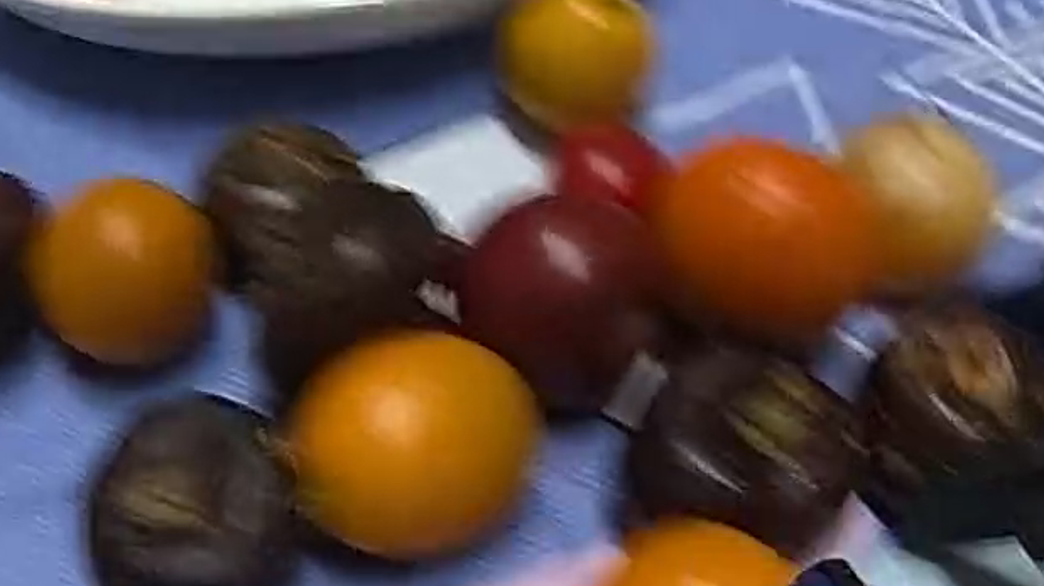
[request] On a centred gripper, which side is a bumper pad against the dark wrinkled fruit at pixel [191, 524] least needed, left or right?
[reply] Right.
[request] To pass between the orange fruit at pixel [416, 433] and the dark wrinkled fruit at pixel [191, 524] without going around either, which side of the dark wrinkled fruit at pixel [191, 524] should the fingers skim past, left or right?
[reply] Right.
